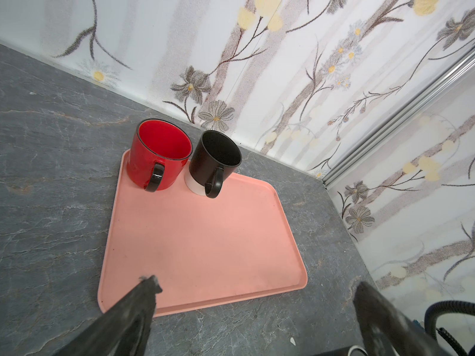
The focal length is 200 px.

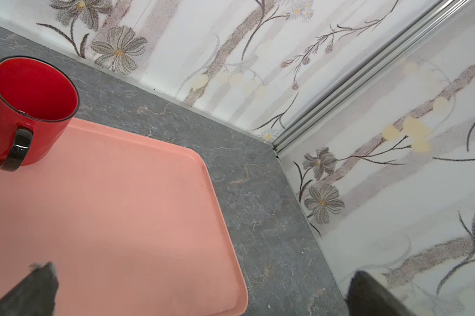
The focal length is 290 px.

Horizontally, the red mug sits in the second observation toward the left.
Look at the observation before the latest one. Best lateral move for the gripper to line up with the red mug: left.
